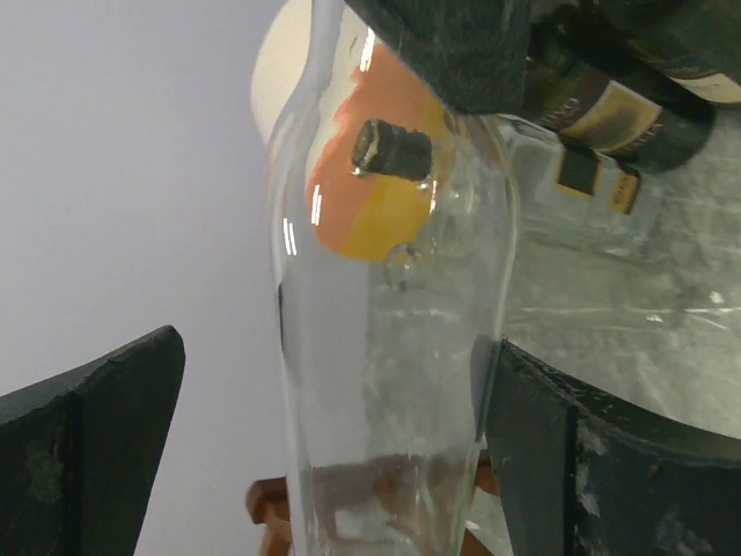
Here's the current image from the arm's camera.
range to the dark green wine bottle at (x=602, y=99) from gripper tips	10 in
